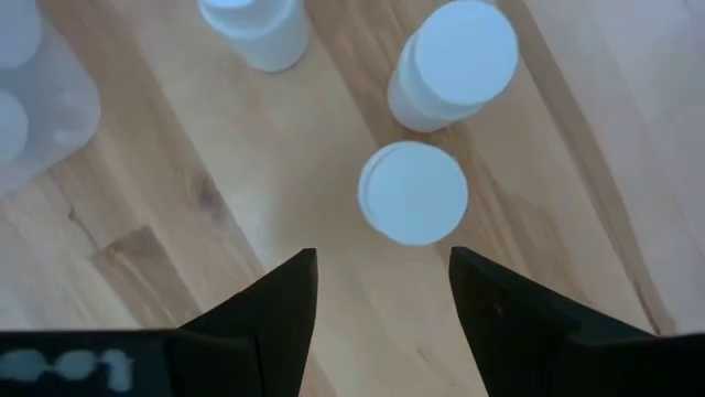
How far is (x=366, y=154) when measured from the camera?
19.2 cm

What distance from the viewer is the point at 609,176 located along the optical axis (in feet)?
0.63

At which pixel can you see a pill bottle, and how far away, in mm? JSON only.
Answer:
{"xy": [413, 192], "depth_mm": 123}

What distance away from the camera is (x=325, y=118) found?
19.0 cm

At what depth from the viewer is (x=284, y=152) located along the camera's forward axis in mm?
191

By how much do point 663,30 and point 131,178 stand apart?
295mm

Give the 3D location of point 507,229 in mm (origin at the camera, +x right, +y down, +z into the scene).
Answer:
(84, 16, 196)

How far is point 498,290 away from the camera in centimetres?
7.5

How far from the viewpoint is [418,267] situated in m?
0.20

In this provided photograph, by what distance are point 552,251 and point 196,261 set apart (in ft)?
0.65

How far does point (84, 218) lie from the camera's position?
19.4 cm

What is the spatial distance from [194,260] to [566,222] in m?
0.21

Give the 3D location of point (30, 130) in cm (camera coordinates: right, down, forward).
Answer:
(-17.4, -3.8, 18.9)

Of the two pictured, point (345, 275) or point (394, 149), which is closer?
point (394, 149)

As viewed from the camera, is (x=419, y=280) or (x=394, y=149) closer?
(x=394, y=149)

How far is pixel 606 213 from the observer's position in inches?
7.68

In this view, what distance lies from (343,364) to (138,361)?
0.604 feet
